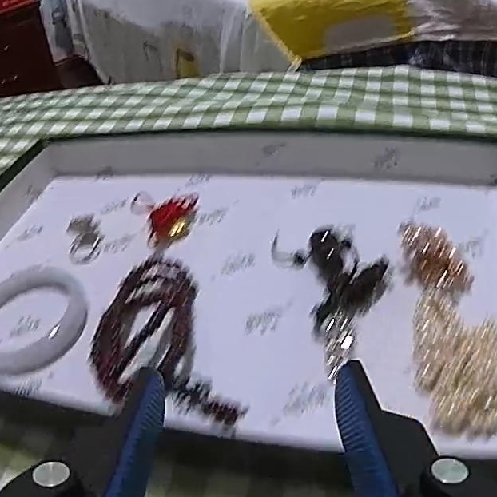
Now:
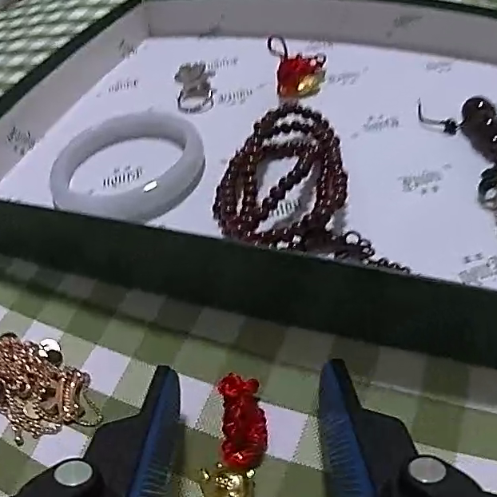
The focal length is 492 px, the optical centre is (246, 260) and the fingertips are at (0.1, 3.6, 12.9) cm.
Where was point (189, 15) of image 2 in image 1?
[86, 157]
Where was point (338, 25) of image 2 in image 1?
[213, 159]
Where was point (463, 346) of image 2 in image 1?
[282, 466]
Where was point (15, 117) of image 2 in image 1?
out of view
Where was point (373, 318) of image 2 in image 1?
[203, 450]
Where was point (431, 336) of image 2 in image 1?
[253, 462]
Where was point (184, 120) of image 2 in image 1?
[72, 273]
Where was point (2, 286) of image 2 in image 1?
out of view
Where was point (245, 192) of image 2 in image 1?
[112, 344]
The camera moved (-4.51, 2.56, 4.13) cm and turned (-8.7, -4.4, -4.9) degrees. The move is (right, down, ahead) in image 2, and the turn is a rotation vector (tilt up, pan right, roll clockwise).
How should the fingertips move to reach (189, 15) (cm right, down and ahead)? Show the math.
Same point in image 1: (86, 157)
Lens distortion: too large to triangulate
Estimated depth ≈ 29.6 cm
Right of the camera ≈ -3.8 cm
Down from the camera ≈ -16.2 cm
Offset = (right, down, depth) - fingertips = (-3.8, -16.2, 29.6) - (0.1, 3.6, 12.9) = (-3.9, -19.8, 16.7) cm
Between the fingers? no
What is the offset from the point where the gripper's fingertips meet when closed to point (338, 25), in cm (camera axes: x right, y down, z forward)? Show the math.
Same point in image 1: (213, 159)
Lens distortion: too large to triangulate
Estimated depth ≈ 26.8 cm
Right of the camera ≈ 5.5 cm
Down from the camera ≈ -14.1 cm
Offset = (right, down, depth) - fingertips = (5.5, -14.1, 26.8) - (0.1, 3.6, 12.9) = (5.4, -17.7, 13.9) cm
Between the fingers? no
